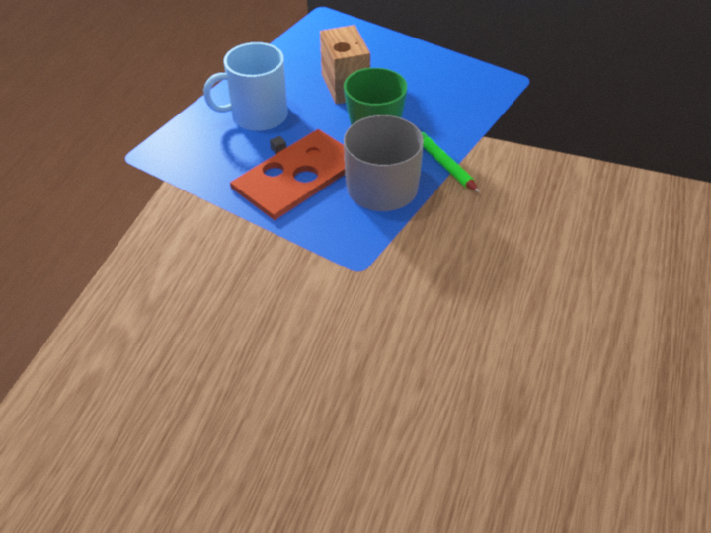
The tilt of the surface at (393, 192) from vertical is 2 deg.
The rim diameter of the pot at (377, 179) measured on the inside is 10.1 centimeters.
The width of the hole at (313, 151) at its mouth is 2.1 centimeters.
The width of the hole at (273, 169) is 3.1 centimeters.
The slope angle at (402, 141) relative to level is 89 deg.
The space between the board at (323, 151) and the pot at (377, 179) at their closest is 0.5 centimeters.
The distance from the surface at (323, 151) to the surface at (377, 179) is 14.4 centimeters.
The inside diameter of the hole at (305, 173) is 3.5 centimeters.
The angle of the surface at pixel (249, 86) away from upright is 0 deg.
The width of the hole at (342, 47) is 2.6 centimeters.
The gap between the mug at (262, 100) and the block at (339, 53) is 7.3 centimeters.
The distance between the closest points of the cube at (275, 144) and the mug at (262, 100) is 4.1 centimeters.
